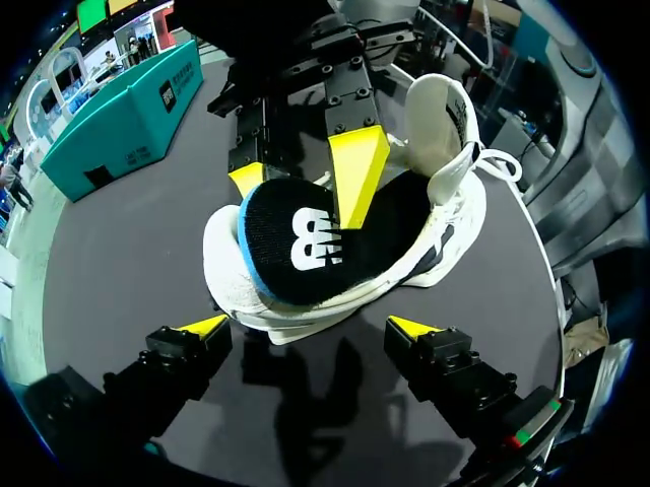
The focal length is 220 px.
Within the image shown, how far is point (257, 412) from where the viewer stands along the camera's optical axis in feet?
0.45

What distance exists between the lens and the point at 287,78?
0.10 metres

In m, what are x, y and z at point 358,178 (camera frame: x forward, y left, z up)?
(0.081, -0.015, 0.026)

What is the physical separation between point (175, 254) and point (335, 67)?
224 millimetres

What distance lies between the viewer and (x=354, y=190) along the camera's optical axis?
0.268 feet

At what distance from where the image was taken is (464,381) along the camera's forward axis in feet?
0.14

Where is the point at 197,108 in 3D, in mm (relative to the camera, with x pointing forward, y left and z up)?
(329, 253, 282)

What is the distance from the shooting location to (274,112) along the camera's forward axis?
0.370 feet

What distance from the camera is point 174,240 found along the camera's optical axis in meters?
0.20

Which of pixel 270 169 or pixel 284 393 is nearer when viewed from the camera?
pixel 270 169

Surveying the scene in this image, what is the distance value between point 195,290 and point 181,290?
0.058 feet

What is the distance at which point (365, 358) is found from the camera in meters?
0.17

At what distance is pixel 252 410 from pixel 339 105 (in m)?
0.23

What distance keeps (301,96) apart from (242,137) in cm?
32.3

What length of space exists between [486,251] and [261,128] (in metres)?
0.29

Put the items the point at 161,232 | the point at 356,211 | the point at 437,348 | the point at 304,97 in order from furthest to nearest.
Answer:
the point at 304,97 > the point at 161,232 > the point at 356,211 > the point at 437,348

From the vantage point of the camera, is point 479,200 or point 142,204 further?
point 142,204

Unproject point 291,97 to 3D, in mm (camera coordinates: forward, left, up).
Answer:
(342, 51, 278)

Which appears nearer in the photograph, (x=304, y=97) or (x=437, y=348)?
(x=437, y=348)

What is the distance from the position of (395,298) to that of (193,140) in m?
0.36

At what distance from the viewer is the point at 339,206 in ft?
0.28

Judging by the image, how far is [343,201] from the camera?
83 millimetres

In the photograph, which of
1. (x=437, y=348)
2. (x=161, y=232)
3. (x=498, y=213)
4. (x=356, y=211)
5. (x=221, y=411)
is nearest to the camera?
(x=437, y=348)
